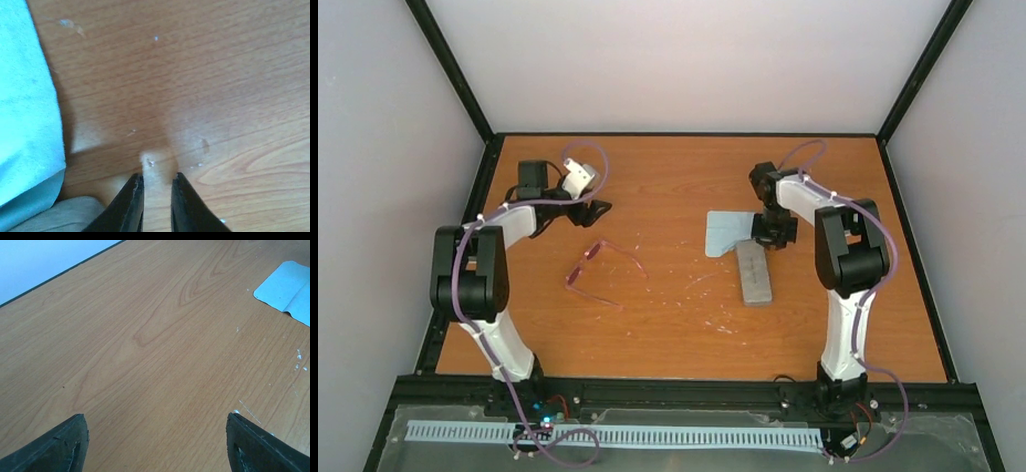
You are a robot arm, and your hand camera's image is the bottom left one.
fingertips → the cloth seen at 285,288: 330 millimeters.
